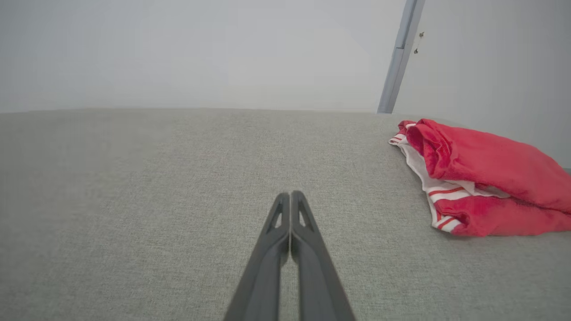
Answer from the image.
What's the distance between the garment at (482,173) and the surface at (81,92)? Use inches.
33.8 in
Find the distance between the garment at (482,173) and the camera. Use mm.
199 mm
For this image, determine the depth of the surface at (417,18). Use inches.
20.9 in
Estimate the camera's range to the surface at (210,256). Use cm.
18.0 cm
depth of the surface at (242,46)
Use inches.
21.3 in
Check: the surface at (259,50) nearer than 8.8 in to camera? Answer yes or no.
No
